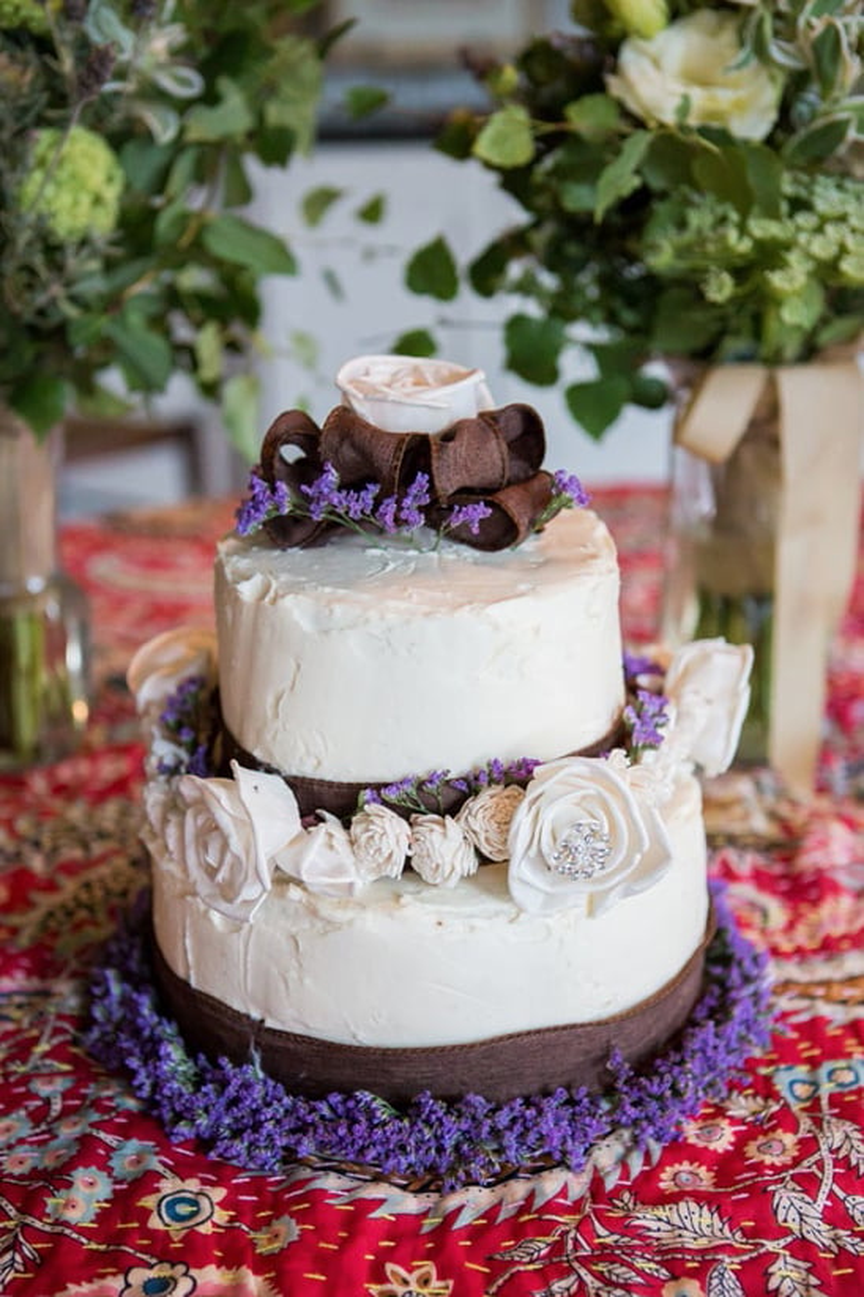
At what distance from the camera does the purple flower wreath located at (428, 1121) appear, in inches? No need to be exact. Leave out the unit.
38
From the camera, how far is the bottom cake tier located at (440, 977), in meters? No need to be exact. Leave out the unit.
0.96
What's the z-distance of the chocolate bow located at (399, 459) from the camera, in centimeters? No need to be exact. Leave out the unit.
98
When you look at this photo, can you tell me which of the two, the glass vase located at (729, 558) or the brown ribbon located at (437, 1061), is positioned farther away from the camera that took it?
glass vase
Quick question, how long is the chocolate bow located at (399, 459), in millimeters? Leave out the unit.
133
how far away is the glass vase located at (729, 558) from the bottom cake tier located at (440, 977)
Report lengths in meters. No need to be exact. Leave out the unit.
0.47
